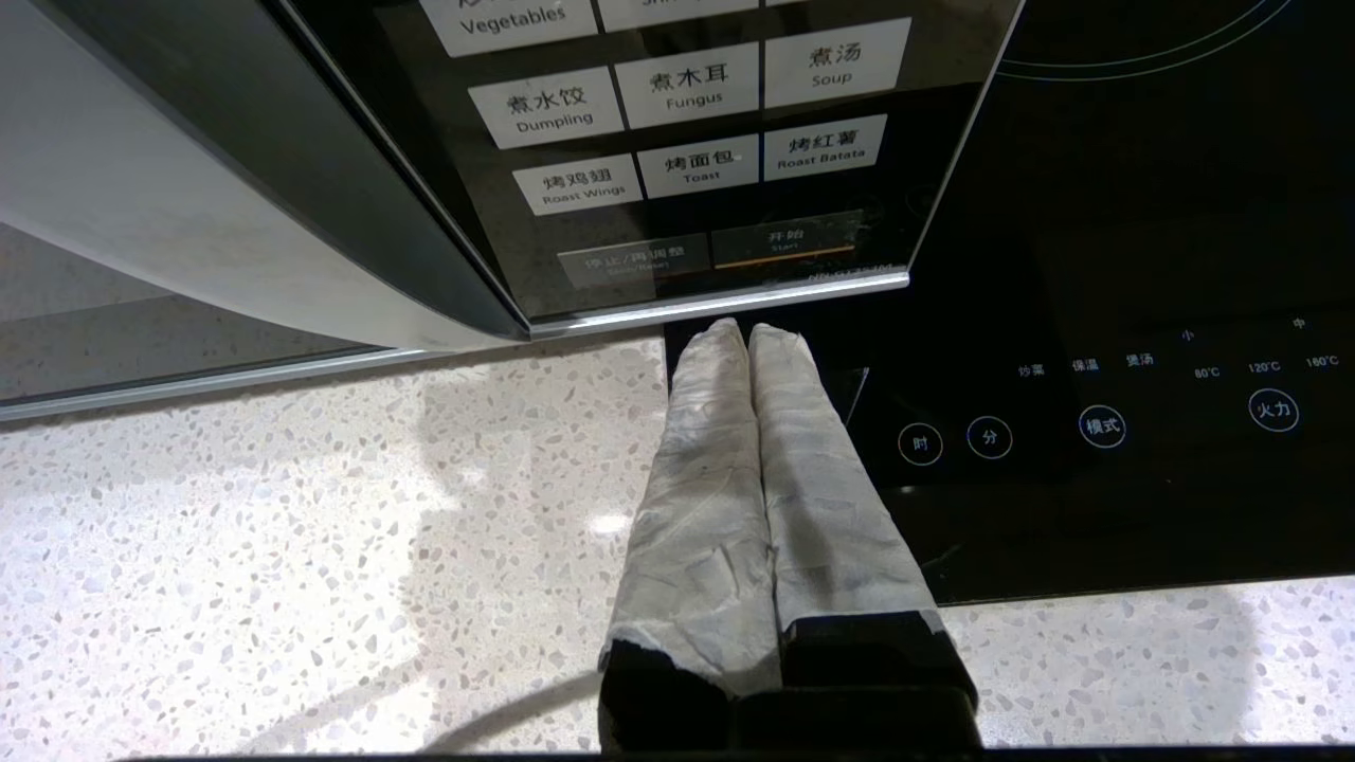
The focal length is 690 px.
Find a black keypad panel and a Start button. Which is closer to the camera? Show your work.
Black keypad panel: at (678, 127), depth ≈ 11.8 cm
Start button: at (783, 240), depth ≈ 15.7 cm
Compare the depths: 11.8 < 15.7
Closer: black keypad panel
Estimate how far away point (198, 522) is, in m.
0.22
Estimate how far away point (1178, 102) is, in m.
0.23
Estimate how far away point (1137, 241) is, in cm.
21.1
